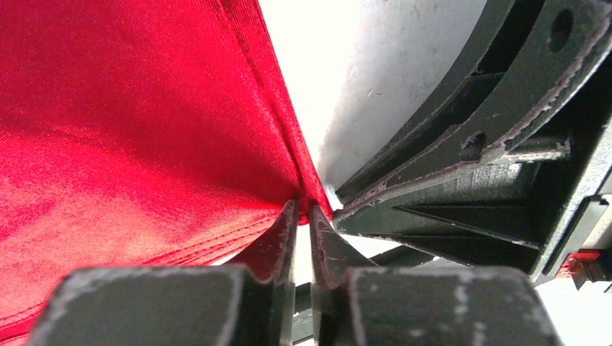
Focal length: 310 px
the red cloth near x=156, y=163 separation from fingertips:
7 centimeters.
